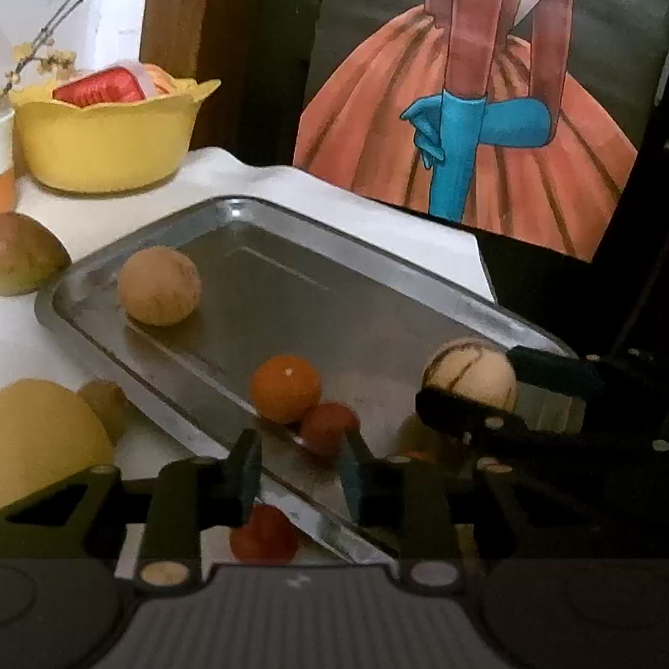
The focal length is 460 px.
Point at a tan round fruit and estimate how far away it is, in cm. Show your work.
Pixel: (160, 293)
Edge pixels: (159, 246), (159, 326)
Apparent size = 326 − 246 = 80 px
Physical size ≈ 4.5 cm
Distance = focal length × physical size ÷ apparent size = 460 × 4.5 ÷ 80 = 25.9 cm
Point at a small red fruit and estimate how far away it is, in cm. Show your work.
Pixel: (327, 427)
Edge pixels: (309, 450), (345, 405)
Apparent size = √((345 − 309)² + (450 − 405)²) = 58 px
Physical size ≈ 2.6 cm
Distance = focal length × physical size ÷ apparent size = 460 × 2.6 ÷ 58 = 20.6 cm
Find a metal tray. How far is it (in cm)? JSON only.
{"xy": [91, 321], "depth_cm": 25.3}
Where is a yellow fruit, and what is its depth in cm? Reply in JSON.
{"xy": [39, 445], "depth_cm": 12.8}
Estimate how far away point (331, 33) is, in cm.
61.1
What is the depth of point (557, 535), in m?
0.065
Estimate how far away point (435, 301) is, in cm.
30.3
